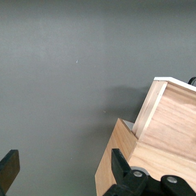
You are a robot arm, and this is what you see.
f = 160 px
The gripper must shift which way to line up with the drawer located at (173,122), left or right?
Right, I think.
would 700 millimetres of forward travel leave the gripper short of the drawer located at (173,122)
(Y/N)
N
